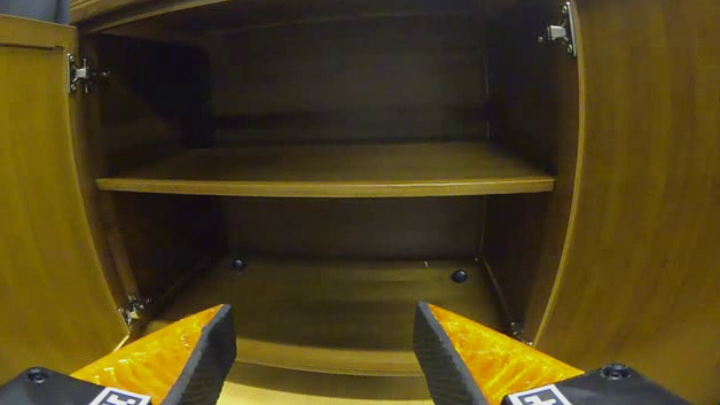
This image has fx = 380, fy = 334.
In this image, which is closer: the spot at (x=190, y=14) or the spot at (x=310, y=367)? Answer: the spot at (x=190, y=14)
Nearer to camera: the spot at (x=558, y=261), or the spot at (x=351, y=356)? Answer: the spot at (x=558, y=261)
For this image, determine the depth of the spot at (x=145, y=242). Answer: 50.9 centimeters
Is the distance from the camera to the spot at (x=200, y=94) smaller than the distance from the camera to the spot at (x=59, y=255)? Answer: no
